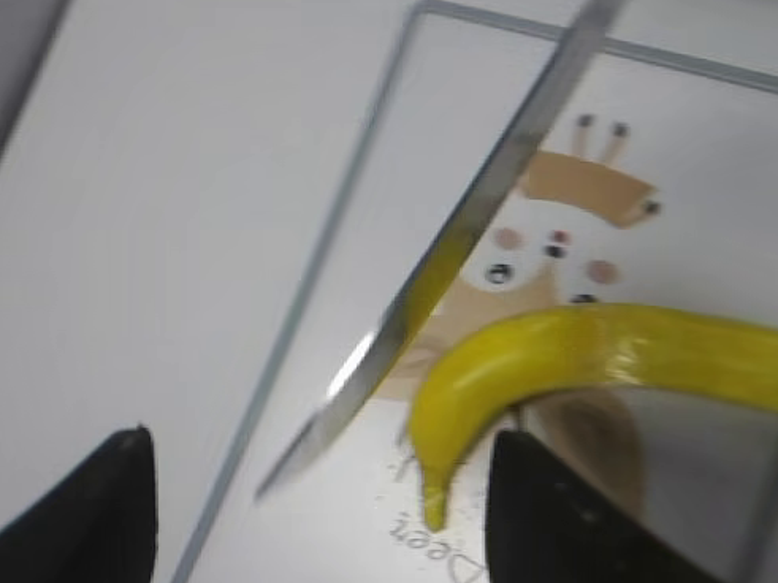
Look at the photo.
Input: If the gripper moves 13 cm in the direction it points, is it still short of the banana at (525, 357), or not? (Y/N)
Output: Y
Input: how far is the blade at (580, 43) off the gripper centerline, left or right? Report lengths in cm. Round it.
Output: Right: 13 cm
Input: how far in front of the tool tip is the blade at (580, 43), along the approach
Report lengths in cm. Round it.
Output: 29 cm
Input: Which side of the fingers is the banana at (525, 357) on, and how far over? Report lengths in cm. Round it.
Output: Right: 9 cm
Input: For the gripper to line up with the blade at (580, 43), what vertical move in the gripper frame is needed? Report lengths in cm. Round it.
Output: Up: 5 cm
